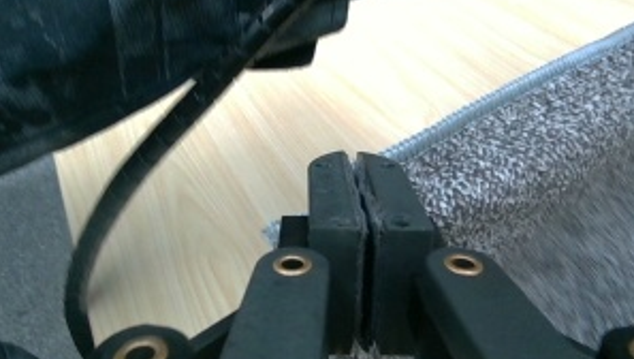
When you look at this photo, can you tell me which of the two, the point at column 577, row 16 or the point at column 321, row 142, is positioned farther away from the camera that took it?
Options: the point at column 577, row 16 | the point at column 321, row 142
the point at column 577, row 16

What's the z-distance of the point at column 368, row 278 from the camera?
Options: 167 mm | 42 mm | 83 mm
83 mm

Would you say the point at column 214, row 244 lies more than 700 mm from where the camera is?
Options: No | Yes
No

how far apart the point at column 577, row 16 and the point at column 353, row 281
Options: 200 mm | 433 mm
433 mm

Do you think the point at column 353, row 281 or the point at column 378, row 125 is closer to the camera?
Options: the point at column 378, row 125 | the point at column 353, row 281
the point at column 353, row 281

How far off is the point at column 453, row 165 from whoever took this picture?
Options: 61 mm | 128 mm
128 mm

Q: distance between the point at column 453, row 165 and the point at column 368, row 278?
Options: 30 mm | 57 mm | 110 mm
57 mm

